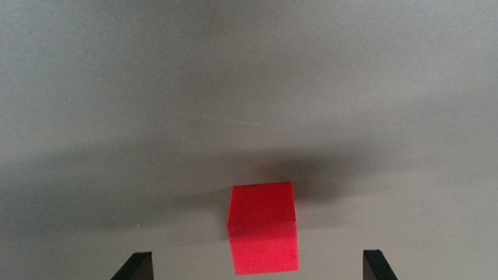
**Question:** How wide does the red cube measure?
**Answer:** I'd say 3 centimeters.

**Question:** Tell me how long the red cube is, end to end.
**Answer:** Best guess, 5 centimeters.

